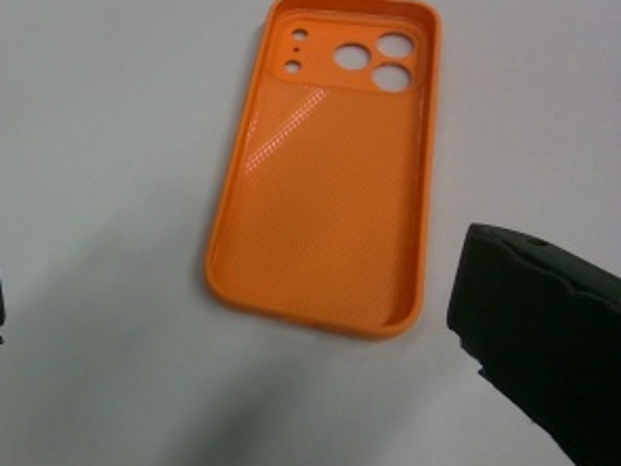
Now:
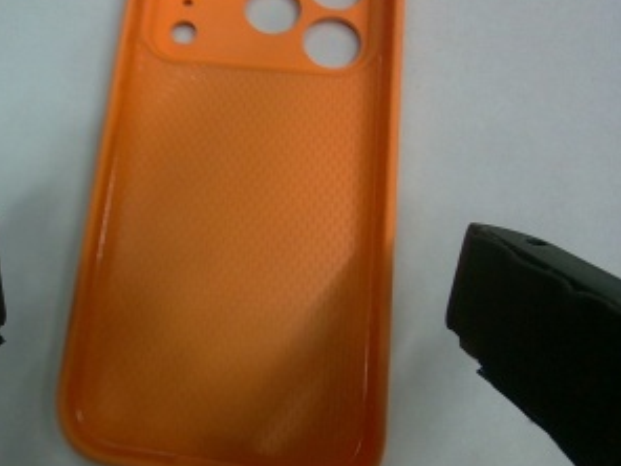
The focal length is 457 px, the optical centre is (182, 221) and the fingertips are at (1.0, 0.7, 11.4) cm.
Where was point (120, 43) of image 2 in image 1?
[253, 70]
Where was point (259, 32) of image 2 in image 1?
[342, 69]
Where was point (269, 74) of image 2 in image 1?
[348, 93]
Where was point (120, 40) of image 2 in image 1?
[253, 69]
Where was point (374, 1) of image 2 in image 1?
[421, 52]
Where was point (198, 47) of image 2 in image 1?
[302, 75]
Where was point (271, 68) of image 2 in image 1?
[350, 88]
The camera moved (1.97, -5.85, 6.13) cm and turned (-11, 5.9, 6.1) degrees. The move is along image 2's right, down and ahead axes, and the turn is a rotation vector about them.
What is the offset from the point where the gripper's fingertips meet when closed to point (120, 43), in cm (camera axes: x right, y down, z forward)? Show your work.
Same point in image 1: (253, 70)
Lens distortion: small
Without the rotation = (253, 70) rotated by (11, -5.9, -6.1) degrees = (187, -38)
Disparity in y = -38 - 43 = -81 px
Pixels from centre = -38 - 221 = -259 px
Depth = (focal length * move down - pixels from centre * move ahead) / disparity = (457 * (-5.85) - (-259) * 6.13) / (-81) = (-2673.45 - (-1587.67)) / (-81) = -1085.78 / (-81) = 13.4 cm
Right of the camera = (x - centre x) * depth / focal length = (120 - 182) * 13.4 / 457 = -1.8 cm
Down from the camera = (y - centre y) * depth / focal length = (43 - 221) * 13.4 / 457 = -5.2 cm
From the fingertips = (right, down, depth) - fingertips = (-1.8, -5.2, 13.4) - (1.0, 0.7, 11.4) = (-2.8, -5.9, 2.0) cm
Between the fingers? no
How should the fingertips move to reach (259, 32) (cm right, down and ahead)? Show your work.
Same point in image 1: (342, 69)
Lens distortion: small
Without the rotation = (342, 69) rotated by (11, -5.9, -6.1) degrees = (280, -45)
Disparity in y = -45 - 32 = -77 px
Pixels from centre = -45 - 221 = -266 px
Depth = (focal length * move down - pixels from centre * move ahead) / disparity = (457 * (-5.85) - (-266) * 6.13) / (-77) = (-2673.45 - (-1630.58)) / (-77) = -1042.87 / (-77) = 13.5 cm
Right of the camera = (x - centre x) * depth / focal length = (259 - 182) * 13.5 / 457 = 2.3 cm
Down from the camera = (y - centre y) * depth / focal length = (32 - 221) * 13.5 / 457 = -5.6 cm
From the fingertips = (right, down, depth) - fingertips = (2.3, -5.6, 13.5) - (1.0, 0.7, 11.4) = (1.3, -6.3, 2.1) cm
Between the fingers? no
